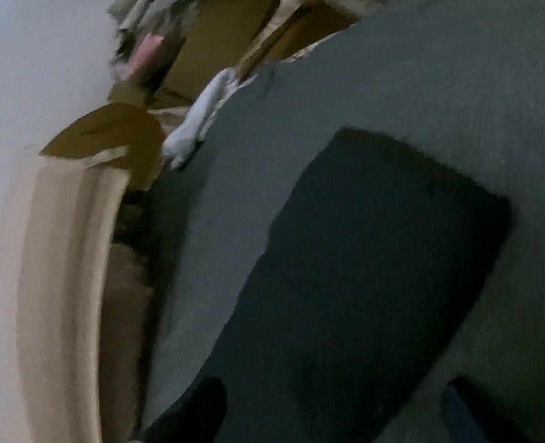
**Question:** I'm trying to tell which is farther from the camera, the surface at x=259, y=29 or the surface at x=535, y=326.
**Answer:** surface at x=259, y=29

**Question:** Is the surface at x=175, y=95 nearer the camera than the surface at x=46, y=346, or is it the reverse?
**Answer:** surface at x=46, y=346

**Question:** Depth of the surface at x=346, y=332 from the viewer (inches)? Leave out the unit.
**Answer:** 6.5

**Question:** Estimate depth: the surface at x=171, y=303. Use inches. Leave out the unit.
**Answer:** 21.2

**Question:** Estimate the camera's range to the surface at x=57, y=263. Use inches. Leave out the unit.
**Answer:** 16.4

